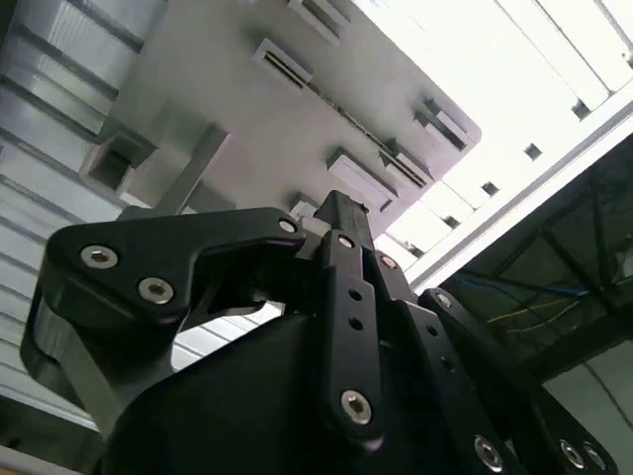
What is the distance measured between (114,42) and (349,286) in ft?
0.83

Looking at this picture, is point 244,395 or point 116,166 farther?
point 116,166

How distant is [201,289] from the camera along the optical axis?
0.318 ft

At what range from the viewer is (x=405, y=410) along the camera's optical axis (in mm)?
78

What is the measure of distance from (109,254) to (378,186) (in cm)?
23.5

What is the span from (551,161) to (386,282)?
0.25 m

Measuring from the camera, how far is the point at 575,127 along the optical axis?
0.928ft

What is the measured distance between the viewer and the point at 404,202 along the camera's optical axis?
1.013ft

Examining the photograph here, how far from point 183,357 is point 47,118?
0.863 ft

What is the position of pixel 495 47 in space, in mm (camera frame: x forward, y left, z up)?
(255, -118, 122)

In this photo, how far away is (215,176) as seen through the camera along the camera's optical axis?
0.978ft

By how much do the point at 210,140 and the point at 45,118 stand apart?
0.426 feet

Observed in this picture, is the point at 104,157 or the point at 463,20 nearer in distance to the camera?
the point at 463,20

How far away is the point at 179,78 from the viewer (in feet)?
0.86

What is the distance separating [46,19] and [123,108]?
0.07 m

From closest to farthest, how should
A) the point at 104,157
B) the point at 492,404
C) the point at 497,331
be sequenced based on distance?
the point at 492,404 → the point at 104,157 → the point at 497,331

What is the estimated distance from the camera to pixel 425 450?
0.230 feet

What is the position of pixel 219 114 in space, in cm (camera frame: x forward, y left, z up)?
(27.3, 6.7, 8.4)

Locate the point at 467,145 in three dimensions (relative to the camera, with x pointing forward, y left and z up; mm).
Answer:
(260, -101, 59)

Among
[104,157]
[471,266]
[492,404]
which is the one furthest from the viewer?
[471,266]

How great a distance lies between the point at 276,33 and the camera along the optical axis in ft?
0.80

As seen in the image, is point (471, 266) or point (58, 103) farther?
point (471, 266)

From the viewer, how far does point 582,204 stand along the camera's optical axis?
1.22 metres
